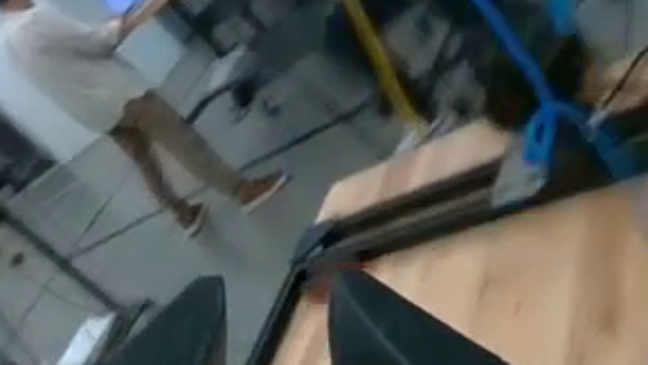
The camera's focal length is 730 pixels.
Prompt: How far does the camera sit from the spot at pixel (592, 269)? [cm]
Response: 59.6

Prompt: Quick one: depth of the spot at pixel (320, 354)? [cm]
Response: 76.4

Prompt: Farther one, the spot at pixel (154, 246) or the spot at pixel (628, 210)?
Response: spot at pixel (154, 246)

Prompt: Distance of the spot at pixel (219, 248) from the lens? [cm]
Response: 332.6

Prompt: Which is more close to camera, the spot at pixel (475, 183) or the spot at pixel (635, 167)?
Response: spot at pixel (635, 167)

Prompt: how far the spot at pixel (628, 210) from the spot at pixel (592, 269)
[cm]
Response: 5.8

